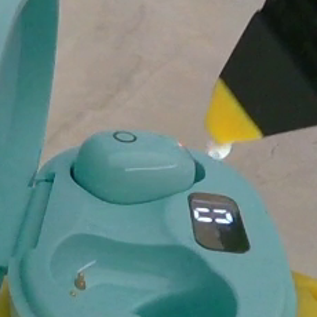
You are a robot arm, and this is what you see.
Q1. Measure the tiny screen @ (214, 218) to the seated earbud @ (134, 167), straight line. (Unit: metres) Reply in plain English.
A1. The distance is about 0.015 m.

Q2. The seated earbud @ (134, 167) — real length in metres? Reply in plain English.
A2. About 0.021 m, I think.

